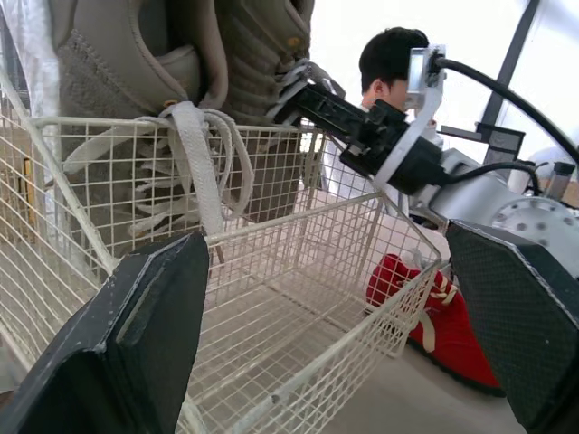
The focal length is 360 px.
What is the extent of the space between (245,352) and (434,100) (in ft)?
0.802

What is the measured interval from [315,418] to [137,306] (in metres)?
0.209

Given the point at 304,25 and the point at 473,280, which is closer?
the point at 473,280

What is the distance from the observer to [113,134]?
0.177 m

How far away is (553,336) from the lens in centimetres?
6.1

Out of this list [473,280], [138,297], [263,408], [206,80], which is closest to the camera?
[138,297]

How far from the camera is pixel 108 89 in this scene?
0.561 ft

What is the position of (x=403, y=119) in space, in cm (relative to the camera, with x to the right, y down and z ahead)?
(7.8, -6.8, 25.4)

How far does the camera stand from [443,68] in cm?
23.4

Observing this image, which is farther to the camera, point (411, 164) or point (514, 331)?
point (411, 164)

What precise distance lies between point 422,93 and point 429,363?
0.246 m

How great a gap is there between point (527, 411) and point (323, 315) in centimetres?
31.1

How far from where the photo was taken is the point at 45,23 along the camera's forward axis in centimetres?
15.4

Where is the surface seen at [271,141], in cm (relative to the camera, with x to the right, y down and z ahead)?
(-1.8, -6.1, 29.2)

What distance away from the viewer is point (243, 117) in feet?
0.909

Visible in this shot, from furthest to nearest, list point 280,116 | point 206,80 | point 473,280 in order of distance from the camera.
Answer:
point 280,116
point 206,80
point 473,280

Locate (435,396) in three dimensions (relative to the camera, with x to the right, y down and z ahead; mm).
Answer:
(118, 150, 294)

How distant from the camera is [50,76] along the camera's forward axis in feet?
0.542

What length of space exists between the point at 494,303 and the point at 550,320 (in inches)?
0.65

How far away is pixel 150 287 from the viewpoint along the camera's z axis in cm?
6.5

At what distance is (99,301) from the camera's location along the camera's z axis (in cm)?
6.2

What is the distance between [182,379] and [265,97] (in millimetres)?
236

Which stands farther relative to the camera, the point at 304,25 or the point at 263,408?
the point at 304,25
